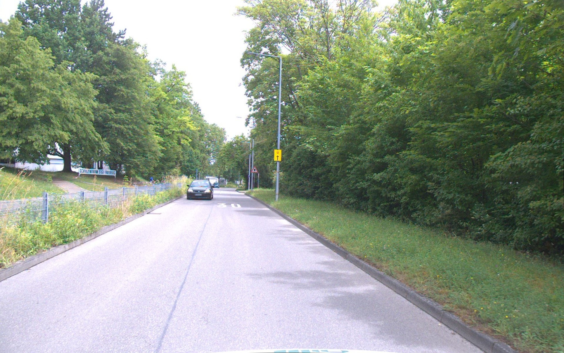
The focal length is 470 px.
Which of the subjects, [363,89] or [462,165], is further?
[363,89]

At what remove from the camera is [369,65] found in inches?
719

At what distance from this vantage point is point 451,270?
6236 mm

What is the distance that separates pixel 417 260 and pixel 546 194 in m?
2.25

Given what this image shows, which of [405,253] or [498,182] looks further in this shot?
[498,182]

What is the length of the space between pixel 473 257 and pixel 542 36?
3439 millimetres

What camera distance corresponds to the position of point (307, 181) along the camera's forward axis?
27.0 metres

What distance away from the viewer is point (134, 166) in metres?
52.8

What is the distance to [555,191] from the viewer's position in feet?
23.7

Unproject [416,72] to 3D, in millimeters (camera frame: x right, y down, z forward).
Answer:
(4122, -3066, 15112)

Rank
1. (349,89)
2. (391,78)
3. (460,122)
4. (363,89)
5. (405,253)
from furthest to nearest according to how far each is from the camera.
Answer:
1. (349,89)
2. (363,89)
3. (391,78)
4. (460,122)
5. (405,253)

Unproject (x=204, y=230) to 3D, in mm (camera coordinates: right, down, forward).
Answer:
(-2407, 1588, 13878)

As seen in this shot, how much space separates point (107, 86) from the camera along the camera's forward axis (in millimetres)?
49829

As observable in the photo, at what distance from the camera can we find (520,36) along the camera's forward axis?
722cm

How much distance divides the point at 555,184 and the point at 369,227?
449 centimetres

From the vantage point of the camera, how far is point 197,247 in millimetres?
10408

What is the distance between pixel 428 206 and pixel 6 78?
3387 cm

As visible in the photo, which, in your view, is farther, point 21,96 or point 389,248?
point 21,96

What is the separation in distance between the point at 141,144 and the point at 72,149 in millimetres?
11825

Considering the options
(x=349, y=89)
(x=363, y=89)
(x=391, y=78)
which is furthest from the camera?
(x=349, y=89)

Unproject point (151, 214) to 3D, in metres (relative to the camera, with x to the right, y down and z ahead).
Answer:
(-5.59, 1.62, 19.64)

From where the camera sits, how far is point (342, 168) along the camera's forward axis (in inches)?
807

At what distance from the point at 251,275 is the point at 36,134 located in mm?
31986
